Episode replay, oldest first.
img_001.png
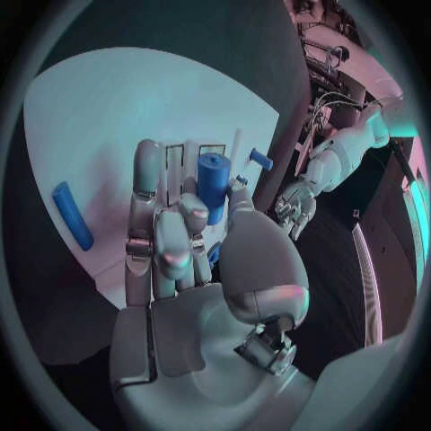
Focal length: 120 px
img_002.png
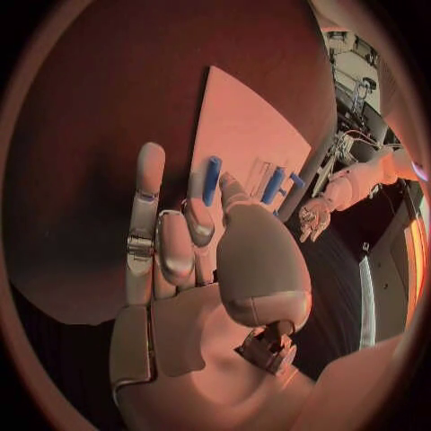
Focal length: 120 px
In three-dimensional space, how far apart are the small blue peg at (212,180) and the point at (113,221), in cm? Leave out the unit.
11.4
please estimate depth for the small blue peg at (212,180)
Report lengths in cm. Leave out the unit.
13.3
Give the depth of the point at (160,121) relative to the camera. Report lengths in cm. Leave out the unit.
8.2
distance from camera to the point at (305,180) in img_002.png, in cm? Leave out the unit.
48.1
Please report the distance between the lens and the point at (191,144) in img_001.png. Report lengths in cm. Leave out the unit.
11.9
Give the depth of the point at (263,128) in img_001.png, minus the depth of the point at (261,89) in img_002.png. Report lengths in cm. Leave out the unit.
10.1
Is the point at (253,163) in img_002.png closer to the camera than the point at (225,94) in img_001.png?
no
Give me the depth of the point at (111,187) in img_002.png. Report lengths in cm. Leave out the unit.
8.5
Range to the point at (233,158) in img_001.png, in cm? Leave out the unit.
18.5
